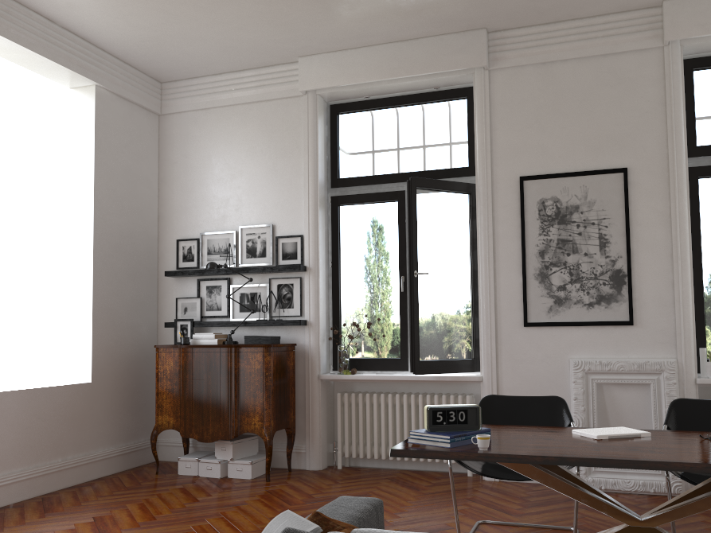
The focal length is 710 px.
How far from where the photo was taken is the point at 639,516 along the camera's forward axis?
3.43m

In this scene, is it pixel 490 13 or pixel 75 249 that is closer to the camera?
pixel 490 13

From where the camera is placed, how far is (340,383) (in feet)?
23.2

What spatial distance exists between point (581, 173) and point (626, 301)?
114cm

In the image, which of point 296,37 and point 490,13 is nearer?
point 490,13

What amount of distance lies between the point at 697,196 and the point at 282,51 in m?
3.95

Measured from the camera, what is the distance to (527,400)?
15.5 feet

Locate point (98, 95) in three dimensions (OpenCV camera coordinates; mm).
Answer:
(-2425, -1609, 6662)

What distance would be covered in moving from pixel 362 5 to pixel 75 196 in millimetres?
3155

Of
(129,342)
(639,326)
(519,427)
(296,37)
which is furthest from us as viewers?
(129,342)

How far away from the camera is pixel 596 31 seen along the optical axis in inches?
241

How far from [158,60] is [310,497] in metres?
4.41

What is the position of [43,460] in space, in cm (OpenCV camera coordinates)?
(-258, 161, 577)

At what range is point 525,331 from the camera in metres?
6.15

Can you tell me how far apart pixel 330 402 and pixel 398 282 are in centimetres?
138

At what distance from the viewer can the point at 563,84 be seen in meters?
6.23

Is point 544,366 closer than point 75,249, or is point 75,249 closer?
point 544,366

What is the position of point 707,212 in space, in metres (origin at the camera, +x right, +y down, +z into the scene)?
(2.97, -0.46, 6.02)

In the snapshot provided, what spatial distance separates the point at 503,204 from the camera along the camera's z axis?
631cm

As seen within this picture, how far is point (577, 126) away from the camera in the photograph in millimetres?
6155

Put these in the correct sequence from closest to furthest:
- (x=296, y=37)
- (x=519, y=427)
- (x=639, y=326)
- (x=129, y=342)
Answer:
(x=519, y=427)
(x=639, y=326)
(x=296, y=37)
(x=129, y=342)

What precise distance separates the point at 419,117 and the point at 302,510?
384 centimetres

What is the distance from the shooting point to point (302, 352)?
6.81 meters
